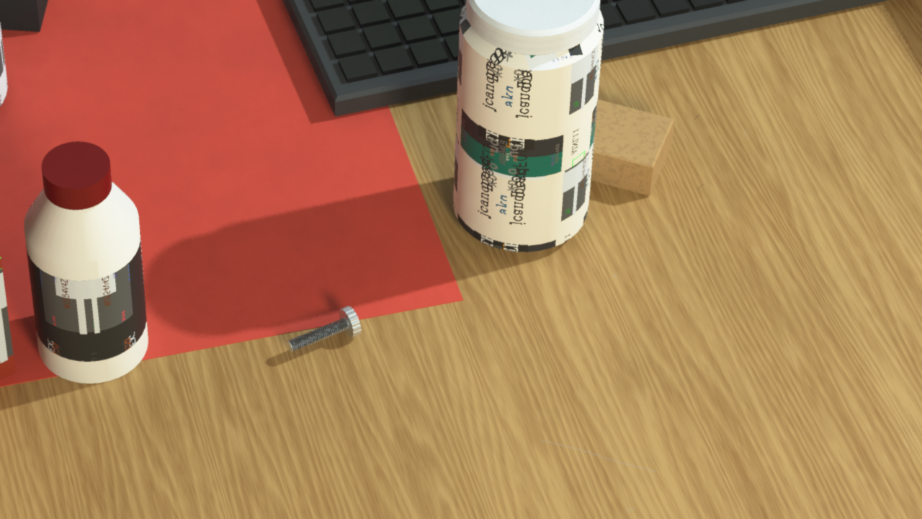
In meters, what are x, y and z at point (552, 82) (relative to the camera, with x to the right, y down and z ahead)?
(0.041, -0.080, 1.271)

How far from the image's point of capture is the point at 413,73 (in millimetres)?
1424

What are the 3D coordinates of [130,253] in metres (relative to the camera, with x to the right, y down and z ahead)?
(-0.148, -0.003, 1.247)

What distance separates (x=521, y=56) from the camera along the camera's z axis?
126.5 centimetres

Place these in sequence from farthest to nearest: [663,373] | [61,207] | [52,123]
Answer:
[52,123] → [663,373] → [61,207]

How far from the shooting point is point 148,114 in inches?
55.79

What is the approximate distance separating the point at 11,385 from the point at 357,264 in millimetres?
177

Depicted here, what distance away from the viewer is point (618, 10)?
146.2 cm

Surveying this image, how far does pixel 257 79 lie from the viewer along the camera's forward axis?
1.438 meters

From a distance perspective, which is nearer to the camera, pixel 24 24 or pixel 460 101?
pixel 460 101

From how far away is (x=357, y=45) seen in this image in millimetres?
1433

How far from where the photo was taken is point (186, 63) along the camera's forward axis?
4.740 ft

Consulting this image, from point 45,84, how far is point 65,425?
231mm

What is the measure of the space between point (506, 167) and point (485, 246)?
0.203 ft

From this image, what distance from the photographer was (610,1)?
57.77 inches

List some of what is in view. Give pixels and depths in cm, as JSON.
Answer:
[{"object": "bolt", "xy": [328, 330], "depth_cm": 130.5}]

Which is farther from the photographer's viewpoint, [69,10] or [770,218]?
[69,10]

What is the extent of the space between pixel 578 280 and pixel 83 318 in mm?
243
